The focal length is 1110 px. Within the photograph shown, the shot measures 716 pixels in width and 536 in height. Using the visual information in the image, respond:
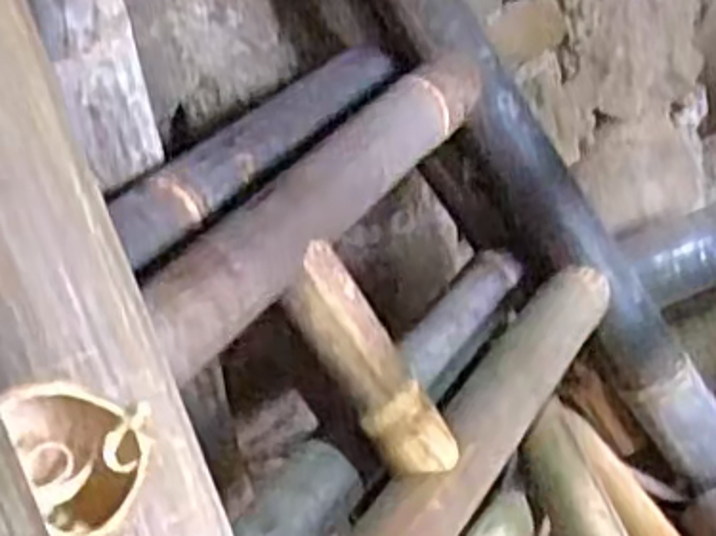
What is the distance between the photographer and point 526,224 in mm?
961

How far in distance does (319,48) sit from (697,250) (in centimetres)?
46.3

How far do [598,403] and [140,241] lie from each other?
51.8 cm

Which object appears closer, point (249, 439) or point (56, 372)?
point (56, 372)

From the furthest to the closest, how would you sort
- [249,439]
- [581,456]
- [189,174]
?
[249,439], [581,456], [189,174]

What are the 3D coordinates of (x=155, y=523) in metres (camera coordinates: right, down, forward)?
(-0.065, 0.083, 0.370)

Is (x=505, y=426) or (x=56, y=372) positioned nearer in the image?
(x=56, y=372)

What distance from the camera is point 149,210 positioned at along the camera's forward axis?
0.740 meters

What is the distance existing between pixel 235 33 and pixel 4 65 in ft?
2.200

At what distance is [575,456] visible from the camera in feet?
3.153

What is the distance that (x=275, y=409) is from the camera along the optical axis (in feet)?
3.781

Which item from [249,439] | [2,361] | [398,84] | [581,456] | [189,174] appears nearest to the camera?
[2,361]

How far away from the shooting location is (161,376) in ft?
1.248

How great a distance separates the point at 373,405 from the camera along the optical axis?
0.754m

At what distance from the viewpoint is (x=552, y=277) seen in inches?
37.43

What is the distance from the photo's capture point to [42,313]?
0.359 metres

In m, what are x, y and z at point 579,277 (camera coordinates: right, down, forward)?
(0.191, 0.008, 0.949)

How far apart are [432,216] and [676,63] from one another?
1.124ft

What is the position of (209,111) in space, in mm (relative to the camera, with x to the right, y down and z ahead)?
(-135, -142, 1018)

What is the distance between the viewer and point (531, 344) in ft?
2.942

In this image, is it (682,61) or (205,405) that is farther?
(682,61)

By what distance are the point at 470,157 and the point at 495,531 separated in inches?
12.72

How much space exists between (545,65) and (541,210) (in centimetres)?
27.2
